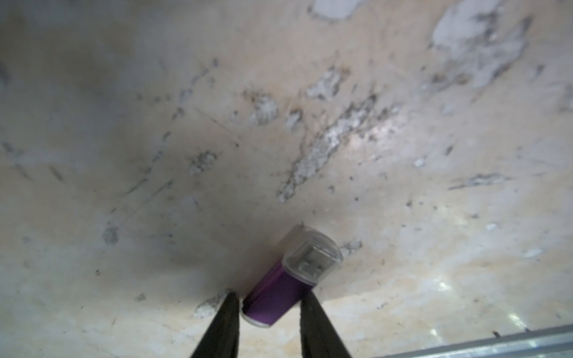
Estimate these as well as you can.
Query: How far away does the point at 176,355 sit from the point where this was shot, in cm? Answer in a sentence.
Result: The estimated depth of the point at 176,355 from the camera is 11.4 cm.
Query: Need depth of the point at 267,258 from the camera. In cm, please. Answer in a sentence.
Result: The camera sees the point at 267,258 at a depth of 8.1 cm.
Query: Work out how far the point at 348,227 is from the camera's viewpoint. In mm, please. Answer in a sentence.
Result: From where the picture was taken, the point at 348,227 is about 76 mm away.
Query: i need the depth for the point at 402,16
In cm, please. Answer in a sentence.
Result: Seen from the camera, the point at 402,16 lies at a depth of 4.9 cm.
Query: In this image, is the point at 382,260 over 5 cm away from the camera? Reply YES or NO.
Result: YES
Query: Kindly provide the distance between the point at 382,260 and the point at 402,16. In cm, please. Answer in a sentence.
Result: The segment joining the point at 382,260 and the point at 402,16 has a length of 7.5 cm.
